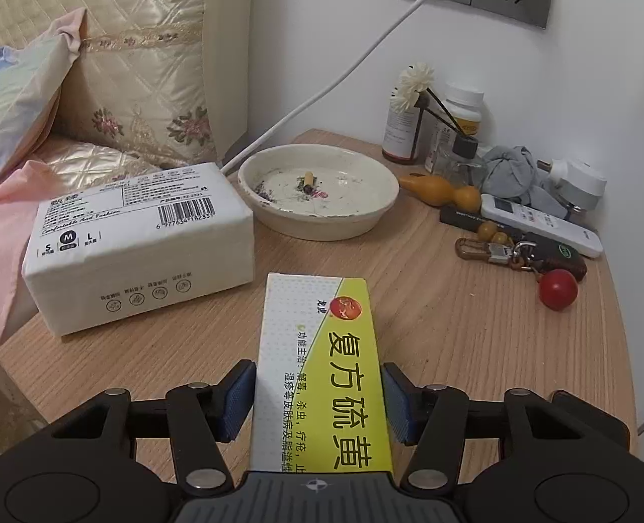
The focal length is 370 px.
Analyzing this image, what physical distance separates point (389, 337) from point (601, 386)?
15.6 centimetres

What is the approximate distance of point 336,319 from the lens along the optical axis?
14.9 centimetres

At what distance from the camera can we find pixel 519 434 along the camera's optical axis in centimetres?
6.6

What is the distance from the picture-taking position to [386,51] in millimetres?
388

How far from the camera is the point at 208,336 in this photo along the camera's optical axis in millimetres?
201

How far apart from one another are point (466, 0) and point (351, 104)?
0.195m

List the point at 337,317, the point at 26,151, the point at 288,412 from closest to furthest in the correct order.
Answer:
the point at 288,412 → the point at 337,317 → the point at 26,151

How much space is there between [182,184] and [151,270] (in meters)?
0.059

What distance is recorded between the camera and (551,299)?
242 mm

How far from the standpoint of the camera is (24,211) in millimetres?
285

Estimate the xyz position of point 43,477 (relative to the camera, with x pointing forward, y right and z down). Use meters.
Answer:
(0.044, -0.048, 0.037)

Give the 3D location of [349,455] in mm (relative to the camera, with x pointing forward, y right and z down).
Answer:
(108, 9, 61)

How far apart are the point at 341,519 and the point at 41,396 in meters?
0.190

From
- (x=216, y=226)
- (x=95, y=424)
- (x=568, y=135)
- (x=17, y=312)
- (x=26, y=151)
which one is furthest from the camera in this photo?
(x=26, y=151)

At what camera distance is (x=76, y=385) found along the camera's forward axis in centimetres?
16.2

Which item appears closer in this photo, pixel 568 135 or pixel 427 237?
pixel 427 237

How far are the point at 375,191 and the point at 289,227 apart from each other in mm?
94

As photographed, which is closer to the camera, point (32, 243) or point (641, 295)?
point (32, 243)

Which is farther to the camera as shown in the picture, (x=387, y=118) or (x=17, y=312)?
(x=387, y=118)

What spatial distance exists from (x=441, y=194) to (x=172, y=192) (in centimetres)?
23.2

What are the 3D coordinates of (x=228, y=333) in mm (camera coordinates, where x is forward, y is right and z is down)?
(205, -52, 40)

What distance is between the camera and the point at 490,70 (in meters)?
0.345

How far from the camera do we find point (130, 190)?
207 mm
